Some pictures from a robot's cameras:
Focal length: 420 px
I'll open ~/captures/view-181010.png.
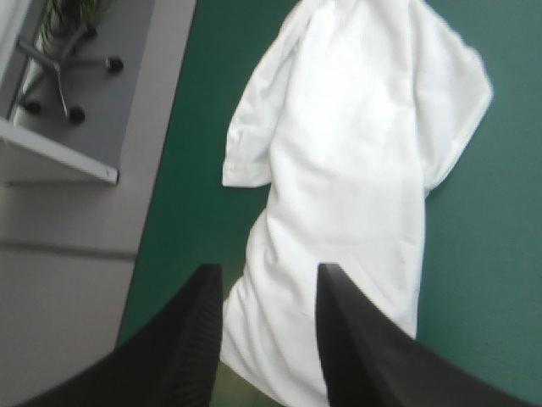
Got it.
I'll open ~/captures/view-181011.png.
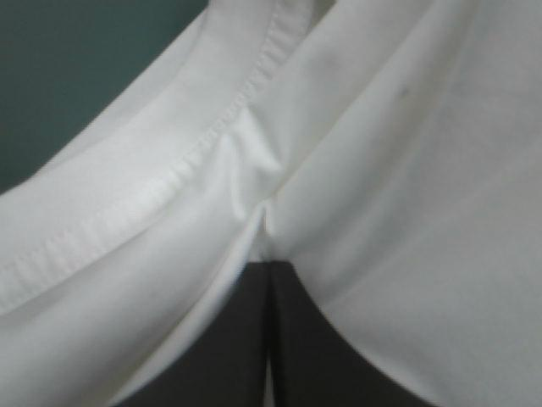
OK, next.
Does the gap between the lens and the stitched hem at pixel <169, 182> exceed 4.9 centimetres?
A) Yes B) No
A)
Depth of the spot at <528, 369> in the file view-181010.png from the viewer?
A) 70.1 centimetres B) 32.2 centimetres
B)
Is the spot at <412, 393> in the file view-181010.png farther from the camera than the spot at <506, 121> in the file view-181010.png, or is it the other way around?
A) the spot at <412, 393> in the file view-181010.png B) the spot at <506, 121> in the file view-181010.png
B)
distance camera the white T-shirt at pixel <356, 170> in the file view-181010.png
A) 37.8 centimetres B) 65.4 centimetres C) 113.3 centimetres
A)
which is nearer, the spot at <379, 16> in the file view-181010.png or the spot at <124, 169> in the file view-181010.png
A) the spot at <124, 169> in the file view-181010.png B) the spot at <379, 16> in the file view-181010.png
B)
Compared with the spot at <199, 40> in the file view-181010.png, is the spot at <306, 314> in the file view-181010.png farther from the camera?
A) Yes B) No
B)
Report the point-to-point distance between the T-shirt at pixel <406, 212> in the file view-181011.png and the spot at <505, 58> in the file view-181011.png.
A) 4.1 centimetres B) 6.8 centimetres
B)
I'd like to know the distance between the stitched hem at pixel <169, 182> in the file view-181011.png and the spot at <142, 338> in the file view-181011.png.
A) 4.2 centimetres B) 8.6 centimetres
A)
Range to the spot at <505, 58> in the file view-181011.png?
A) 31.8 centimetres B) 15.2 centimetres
B)
